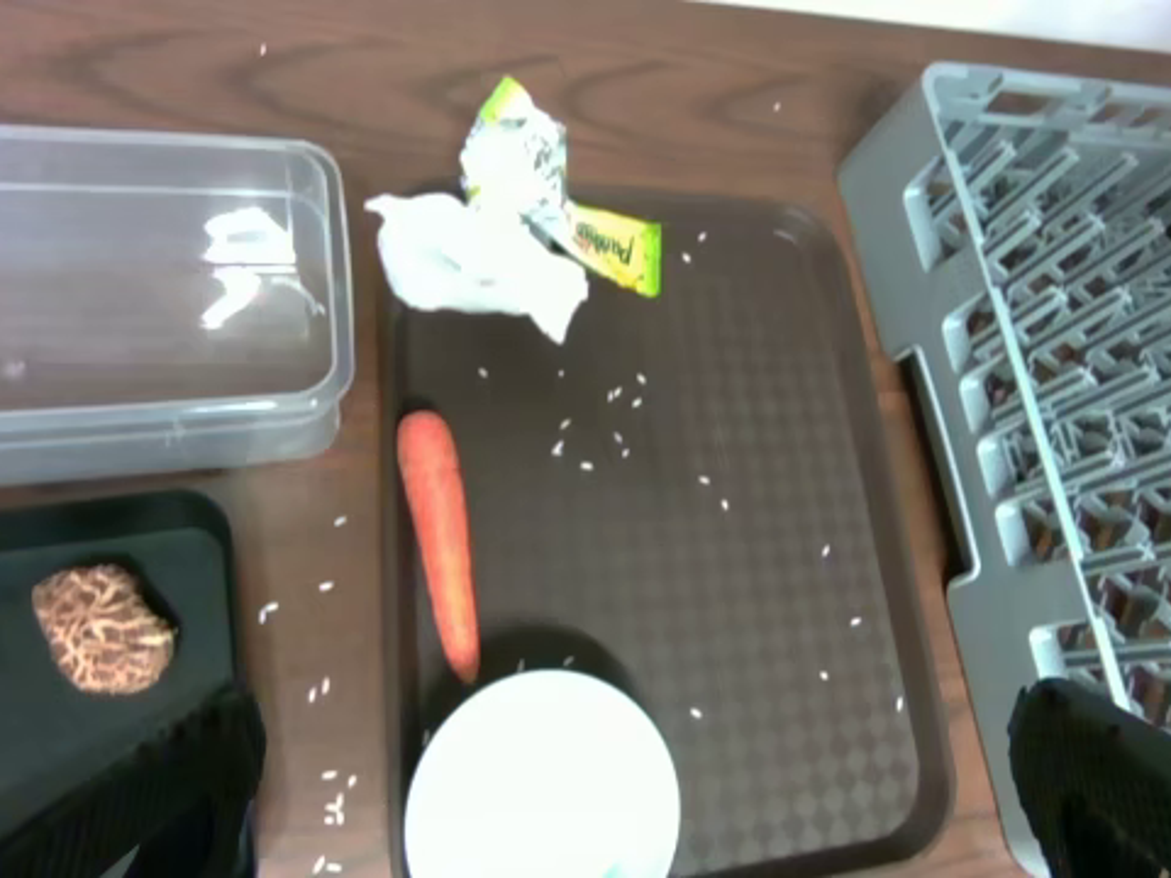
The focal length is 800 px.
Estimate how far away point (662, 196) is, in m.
0.525
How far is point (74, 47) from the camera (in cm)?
44.8
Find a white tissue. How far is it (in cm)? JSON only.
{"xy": [467, 259], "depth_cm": 44.9}
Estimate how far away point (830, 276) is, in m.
0.540
